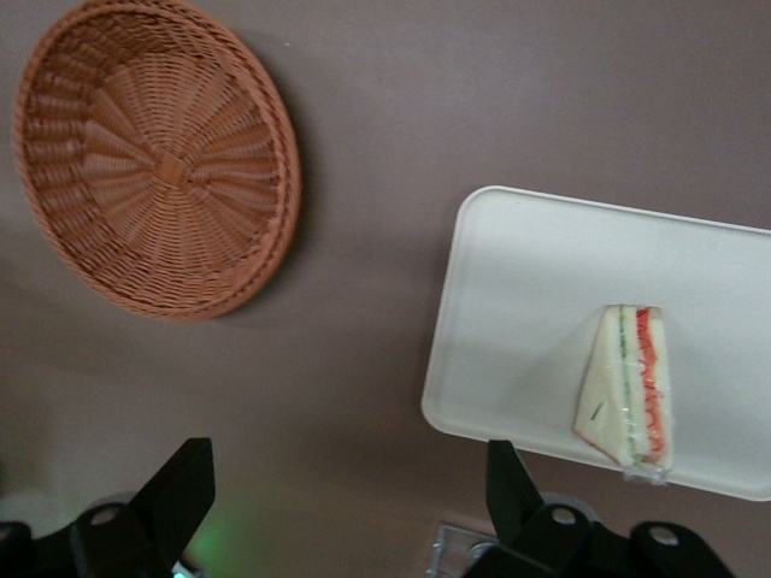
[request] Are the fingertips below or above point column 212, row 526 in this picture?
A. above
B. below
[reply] A
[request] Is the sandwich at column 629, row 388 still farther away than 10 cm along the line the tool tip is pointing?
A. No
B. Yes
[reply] B
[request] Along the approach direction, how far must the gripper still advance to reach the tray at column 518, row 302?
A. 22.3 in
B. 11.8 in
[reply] B
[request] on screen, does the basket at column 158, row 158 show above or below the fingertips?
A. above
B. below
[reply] A
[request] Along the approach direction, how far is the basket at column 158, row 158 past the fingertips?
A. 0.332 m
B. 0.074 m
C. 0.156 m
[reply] A
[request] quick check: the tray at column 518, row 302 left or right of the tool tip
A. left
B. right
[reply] B
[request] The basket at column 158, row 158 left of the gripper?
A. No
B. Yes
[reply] B
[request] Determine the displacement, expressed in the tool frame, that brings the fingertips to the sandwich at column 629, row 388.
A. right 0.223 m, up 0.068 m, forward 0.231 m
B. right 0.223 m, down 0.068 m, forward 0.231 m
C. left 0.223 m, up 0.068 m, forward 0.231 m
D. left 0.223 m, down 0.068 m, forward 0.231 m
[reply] B
